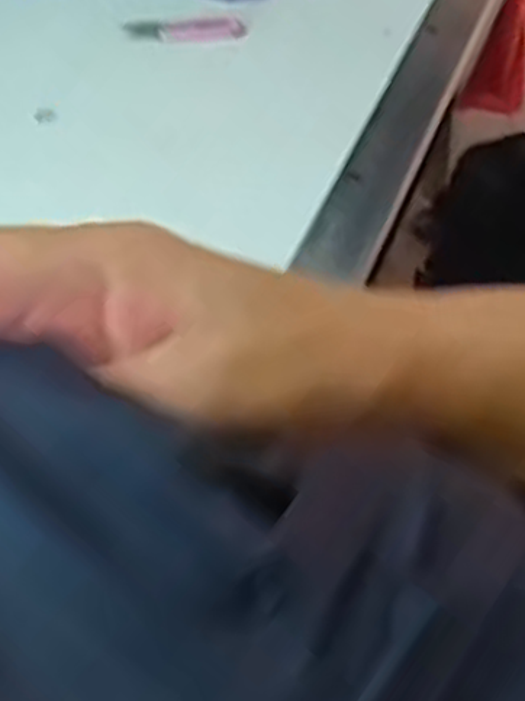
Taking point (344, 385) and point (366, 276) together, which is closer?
point (344, 385)

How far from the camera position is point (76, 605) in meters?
0.148

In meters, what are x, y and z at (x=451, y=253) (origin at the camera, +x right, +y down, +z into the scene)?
(0.231, -0.118, 1.220)

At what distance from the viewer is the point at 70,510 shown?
157 millimetres

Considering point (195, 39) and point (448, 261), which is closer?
point (195, 39)

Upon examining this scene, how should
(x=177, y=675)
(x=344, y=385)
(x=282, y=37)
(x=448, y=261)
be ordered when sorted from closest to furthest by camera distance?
(x=177, y=675) → (x=344, y=385) → (x=282, y=37) → (x=448, y=261)

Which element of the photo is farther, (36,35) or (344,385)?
(36,35)

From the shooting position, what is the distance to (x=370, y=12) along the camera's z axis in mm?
855

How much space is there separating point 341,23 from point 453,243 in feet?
1.408

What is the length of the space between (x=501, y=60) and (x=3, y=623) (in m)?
1.306

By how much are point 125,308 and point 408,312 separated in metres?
0.066

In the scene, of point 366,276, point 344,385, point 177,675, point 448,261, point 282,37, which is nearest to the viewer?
point 177,675

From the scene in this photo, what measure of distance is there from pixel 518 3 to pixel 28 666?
1270 mm

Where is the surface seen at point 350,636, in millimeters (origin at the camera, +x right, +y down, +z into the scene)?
(13, 42, 155)

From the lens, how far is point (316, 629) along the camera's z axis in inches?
6.11

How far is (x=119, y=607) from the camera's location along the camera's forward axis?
5.89 inches

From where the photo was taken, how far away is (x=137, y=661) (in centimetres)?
14.5

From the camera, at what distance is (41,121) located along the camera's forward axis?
80.0cm

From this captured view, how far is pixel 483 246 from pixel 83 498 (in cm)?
108.3

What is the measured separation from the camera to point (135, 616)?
14.9 centimetres

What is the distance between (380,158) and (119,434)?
0.623 m

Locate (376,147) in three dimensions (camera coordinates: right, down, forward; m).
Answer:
(0.086, -0.154, 0.756)

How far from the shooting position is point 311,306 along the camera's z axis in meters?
0.218
